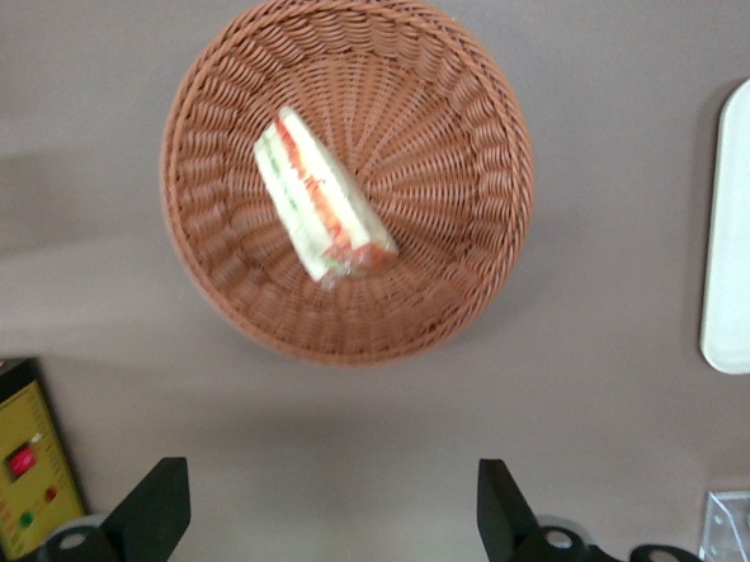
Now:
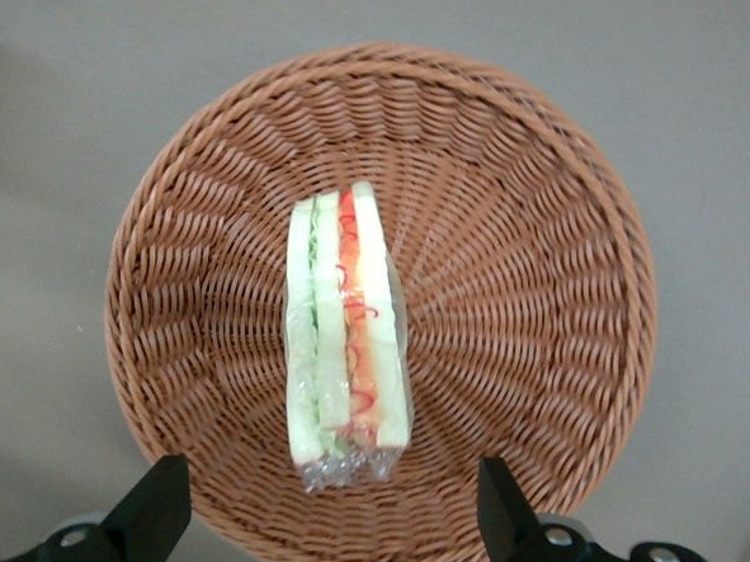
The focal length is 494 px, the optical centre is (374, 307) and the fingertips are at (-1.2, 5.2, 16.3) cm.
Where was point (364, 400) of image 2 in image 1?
[336, 230]
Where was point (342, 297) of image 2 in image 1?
[302, 183]
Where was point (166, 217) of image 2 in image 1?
[186, 197]
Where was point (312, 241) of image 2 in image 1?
[272, 161]
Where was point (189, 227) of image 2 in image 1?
[203, 196]
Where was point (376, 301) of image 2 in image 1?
[321, 175]
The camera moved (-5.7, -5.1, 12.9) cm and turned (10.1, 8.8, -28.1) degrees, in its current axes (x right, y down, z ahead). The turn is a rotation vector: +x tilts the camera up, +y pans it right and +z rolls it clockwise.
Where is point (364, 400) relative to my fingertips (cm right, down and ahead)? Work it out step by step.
Match in image 1: (336, 230)
Lens distortion: small
With the camera's turn undone = (336, 230) rotated by (-10.1, -8.8, 28.1) degrees = (283, 287)
Disparity in y = 287 - 400 = -113 px
Pixels from centre = 287 - 307 = -20 px
Depth = (focal length * move down - pixels from centre * move ahead) / disparity = (494 * (-5.1) - (-20) * 12.9) / (-113) = (-2519.4 - (-258)) / (-113) = -2261.4 / (-113) = 20.0 cm
Right of the camera = (x - centre x) * depth / focal length = (364 - 374) * 20.0 / 494 = -0.4 cm
Down from the camera = (y - centre y) * depth / focal length = (400 - 307) * 20.0 / 494 = 3.8 cm
Offset = (right, down, depth) - fingertips = (-0.4, 3.8, 20.0) - (-1.2, 5.2, 16.3) = (0.8, -1.4, 3.7) cm
Between the fingers? no
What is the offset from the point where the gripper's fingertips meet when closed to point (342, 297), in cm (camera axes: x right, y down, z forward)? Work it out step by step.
Match in image 1: (302, 183)
Lens distortion: small
With the camera's turn undone = (302, 183) rotated by (-10.1, -8.8, 28.1) degrees = (275, 230)
Disparity in x = 275 - 342 = -67 px
Pixels from centre = 275 - 374 = -99 px
Depth = (focal length * move right - pixels from centre * move ahead) / disparity = (494 * (-5.7) - (-99) * 12.9) / (-67) = (-2815.8 - (-1277.1)) / (-67) = -1538.7 / (-67) = 23.0 cm
Right of the camera = (x - centre x) * depth / focal length = (342 - 374) * 23.0 / 494 = -1.5 cm
Down from the camera = (y - centre y) * depth / focal length = (297 - 307) * 23.0 / 494 = -0.5 cm
Offset = (right, down, depth) - fingertips = (-1.5, -0.5, 23.0) - (-1.2, 5.2, 16.3) = (-0.3, -5.7, 6.7) cm
Between the fingers? no
